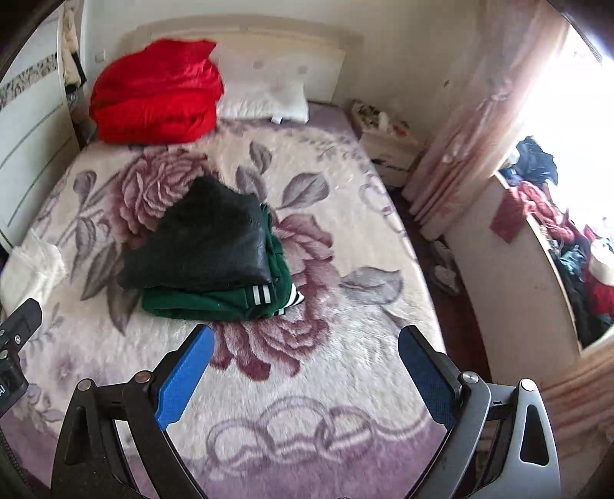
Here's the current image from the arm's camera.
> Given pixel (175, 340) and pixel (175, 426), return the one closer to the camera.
pixel (175, 426)
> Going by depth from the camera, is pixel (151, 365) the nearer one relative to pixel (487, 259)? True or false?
true
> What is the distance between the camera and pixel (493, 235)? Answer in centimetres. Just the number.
119.4
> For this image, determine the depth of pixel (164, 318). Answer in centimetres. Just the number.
46.7
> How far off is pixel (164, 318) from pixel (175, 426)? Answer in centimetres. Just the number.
25.0
